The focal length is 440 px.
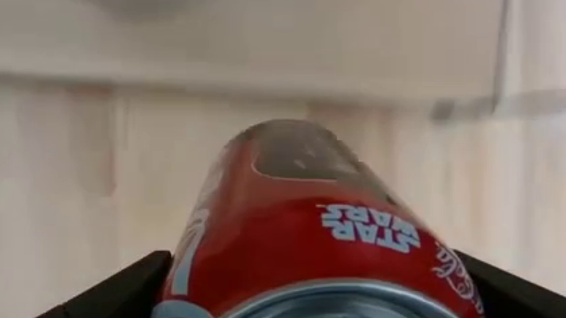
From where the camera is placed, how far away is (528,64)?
28.6 cm

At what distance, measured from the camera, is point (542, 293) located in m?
0.079

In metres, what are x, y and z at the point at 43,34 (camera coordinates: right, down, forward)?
(-0.110, -0.057, 0.201)

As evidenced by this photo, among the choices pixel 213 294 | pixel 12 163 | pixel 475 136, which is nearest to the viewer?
pixel 213 294

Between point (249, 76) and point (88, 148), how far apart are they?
97 millimetres

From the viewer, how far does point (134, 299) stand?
7.8 centimetres

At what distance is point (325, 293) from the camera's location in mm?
67

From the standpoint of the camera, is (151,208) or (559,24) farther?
(559,24)

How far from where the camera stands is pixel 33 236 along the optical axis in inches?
9.10

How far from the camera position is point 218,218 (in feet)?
0.279

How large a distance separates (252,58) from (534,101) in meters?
0.187

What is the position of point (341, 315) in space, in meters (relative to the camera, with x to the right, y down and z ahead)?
(0.009, 0.025, 0.069)

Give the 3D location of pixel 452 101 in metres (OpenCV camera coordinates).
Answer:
(0.105, -0.035, 0.277)

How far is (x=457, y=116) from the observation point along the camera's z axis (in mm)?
278

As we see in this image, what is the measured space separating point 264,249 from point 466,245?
24.6 centimetres

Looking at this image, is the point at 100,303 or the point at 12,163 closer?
the point at 100,303

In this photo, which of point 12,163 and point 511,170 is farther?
point 511,170

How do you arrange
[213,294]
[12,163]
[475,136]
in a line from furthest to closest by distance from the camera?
[475,136] > [12,163] > [213,294]

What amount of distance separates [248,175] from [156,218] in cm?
15.8

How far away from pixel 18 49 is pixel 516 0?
283 mm

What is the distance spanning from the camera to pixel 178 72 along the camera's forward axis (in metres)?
0.219

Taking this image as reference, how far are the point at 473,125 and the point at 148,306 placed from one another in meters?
0.250

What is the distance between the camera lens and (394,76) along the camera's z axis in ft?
0.844
